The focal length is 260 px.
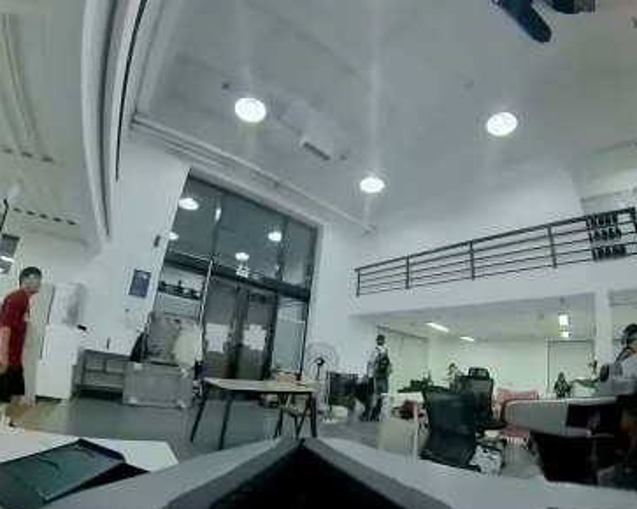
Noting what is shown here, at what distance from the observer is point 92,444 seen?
1.188 feet

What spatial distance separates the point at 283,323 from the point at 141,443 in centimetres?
526.2

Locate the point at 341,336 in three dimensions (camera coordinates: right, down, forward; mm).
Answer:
(577, 1981, 6254)

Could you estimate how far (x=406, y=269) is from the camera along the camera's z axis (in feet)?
19.62

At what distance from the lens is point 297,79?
4344 millimetres

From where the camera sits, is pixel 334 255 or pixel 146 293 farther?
pixel 334 255

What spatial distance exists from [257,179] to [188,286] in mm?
2697

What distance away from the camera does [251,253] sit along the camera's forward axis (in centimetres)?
569.2

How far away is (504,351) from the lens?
615.6 centimetres

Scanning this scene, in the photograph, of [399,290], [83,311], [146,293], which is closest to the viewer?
[83,311]

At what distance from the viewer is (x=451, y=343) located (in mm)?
7246

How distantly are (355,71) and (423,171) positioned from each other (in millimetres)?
2625

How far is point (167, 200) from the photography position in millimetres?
4424

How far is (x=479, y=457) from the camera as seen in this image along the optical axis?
130.0cm

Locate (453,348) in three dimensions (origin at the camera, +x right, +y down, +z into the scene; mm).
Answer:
(4083, 2651, 7140)

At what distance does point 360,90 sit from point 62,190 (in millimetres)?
4671

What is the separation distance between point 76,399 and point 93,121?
3.50 m

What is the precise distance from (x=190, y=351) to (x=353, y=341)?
403.6 centimetres

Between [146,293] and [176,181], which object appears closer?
[146,293]

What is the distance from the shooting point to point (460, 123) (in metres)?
4.60

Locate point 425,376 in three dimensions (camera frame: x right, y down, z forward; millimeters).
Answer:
(3321, 3573, 7194)

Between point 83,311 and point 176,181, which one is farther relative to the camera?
point 176,181

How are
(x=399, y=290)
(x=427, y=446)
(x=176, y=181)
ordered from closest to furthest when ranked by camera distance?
(x=427, y=446)
(x=176, y=181)
(x=399, y=290)
